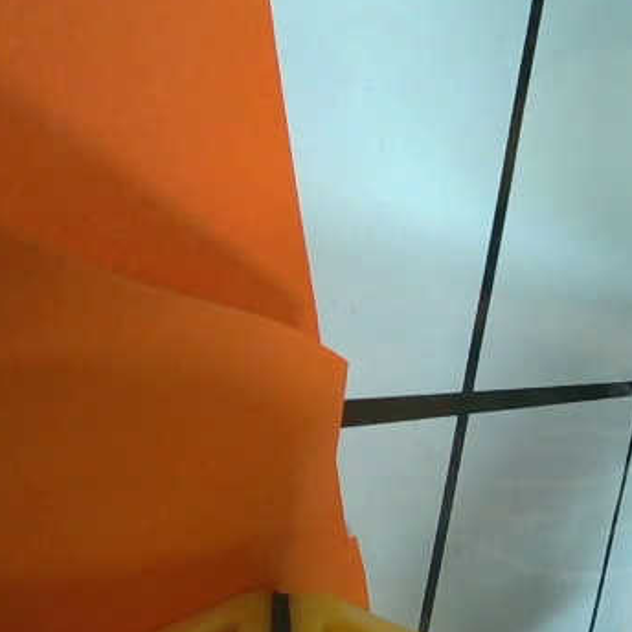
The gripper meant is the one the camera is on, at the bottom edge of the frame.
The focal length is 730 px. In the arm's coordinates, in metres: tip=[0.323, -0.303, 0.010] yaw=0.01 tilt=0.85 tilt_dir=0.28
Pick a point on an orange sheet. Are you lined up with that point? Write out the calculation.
Orange sheet: at (13, 386)
Where the gripper would land if lowered vertically: (263, 617)
Offset right in the picture ≈ -0.032 m
Offset up in the picture ≈ 0.039 m
Picture right, in the arm's axes = (cos(yaw), sin(yaw)) = (cos(0.01), sin(0.01)) = (1.000, 0.010)
Picture up, in the arm's axes = (-sin(yaw), cos(yaw)) = (-0.010, 1.000)
Move = offset right × picture right + offset up × picture up = -0.032 × (1.000, 0.010) + 0.039 × (-0.010, 1.000) = (-0.032, 0.039) m
Goal = tip + move = (0.323, -0.303) + (-0.032, 0.039) = (0.291, -0.264) m
Length of the move = √((-0.032)² + 0.039²) = 0.050 m
Lined up (within 0.02 m)? 0.050 ≥ 0.02, so no
